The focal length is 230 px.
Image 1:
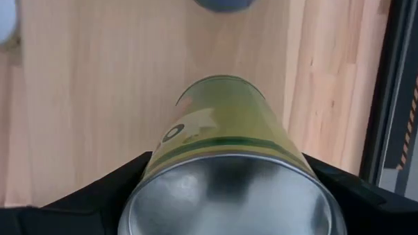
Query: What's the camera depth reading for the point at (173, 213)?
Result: Approx. 6.6 centimeters.
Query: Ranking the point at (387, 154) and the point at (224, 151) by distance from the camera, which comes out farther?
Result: The point at (387, 154).
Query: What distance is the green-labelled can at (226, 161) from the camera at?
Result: Approx. 6.4 centimeters.
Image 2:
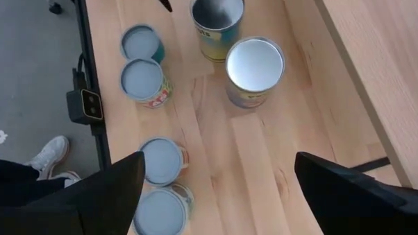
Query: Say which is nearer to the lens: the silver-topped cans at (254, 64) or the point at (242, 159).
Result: The silver-topped cans at (254, 64).
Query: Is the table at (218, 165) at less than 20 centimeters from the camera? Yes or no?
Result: No.
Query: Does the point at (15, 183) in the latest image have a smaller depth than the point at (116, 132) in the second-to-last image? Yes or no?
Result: No.
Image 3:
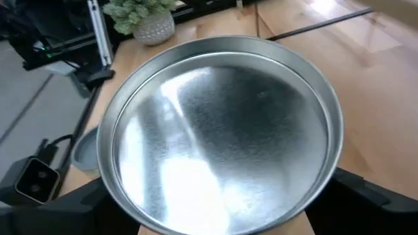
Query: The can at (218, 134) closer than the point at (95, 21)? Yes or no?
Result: Yes.
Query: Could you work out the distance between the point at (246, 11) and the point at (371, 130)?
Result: Approx. 38.4 centimeters.
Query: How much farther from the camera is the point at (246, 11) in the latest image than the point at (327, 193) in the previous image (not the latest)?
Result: 42.3 centimeters.
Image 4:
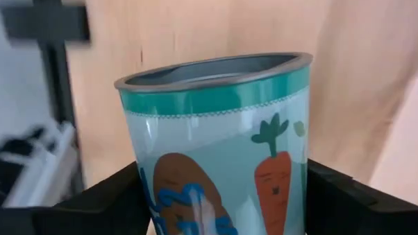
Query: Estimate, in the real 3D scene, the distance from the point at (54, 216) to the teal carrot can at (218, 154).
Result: Approx. 3.5 centimeters.
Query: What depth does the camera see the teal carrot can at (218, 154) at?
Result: Approx. 5.6 centimeters.
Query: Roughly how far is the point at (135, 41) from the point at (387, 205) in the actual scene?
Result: Approx. 13.0 centimeters.
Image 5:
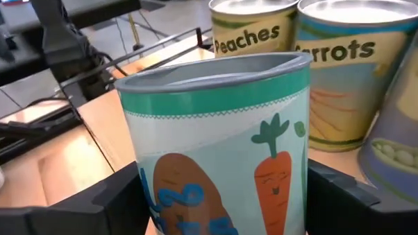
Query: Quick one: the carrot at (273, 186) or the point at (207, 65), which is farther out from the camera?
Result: The point at (207, 65).
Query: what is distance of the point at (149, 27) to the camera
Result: Approx. 330.7 centimeters.
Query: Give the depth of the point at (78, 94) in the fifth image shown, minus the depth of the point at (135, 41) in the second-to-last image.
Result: 33.4 centimeters.
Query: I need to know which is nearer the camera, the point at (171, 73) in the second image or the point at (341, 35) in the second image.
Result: The point at (341, 35) in the second image.
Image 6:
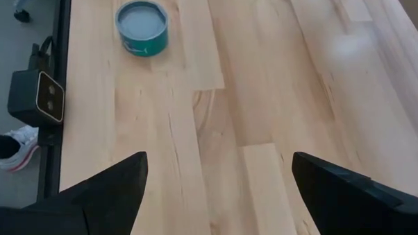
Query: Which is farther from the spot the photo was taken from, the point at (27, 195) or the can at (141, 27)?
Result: The point at (27, 195).
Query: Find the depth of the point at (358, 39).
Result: Approx. 35.7 centimeters.
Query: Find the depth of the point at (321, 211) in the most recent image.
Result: Approx. 8.7 centimeters.
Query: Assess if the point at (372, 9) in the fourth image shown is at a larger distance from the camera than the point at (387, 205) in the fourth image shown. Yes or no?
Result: Yes.
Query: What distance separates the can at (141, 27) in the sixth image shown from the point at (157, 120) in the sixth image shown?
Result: Approx. 11.9 centimeters.
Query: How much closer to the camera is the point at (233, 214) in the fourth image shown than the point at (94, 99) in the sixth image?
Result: 20.4 centimeters.
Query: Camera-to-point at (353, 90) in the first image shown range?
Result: Approx. 35.0 centimeters.
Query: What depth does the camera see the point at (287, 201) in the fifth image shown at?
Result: Approx. 6.7 centimeters.
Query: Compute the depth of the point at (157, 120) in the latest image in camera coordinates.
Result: Approx. 26.6 centimeters.
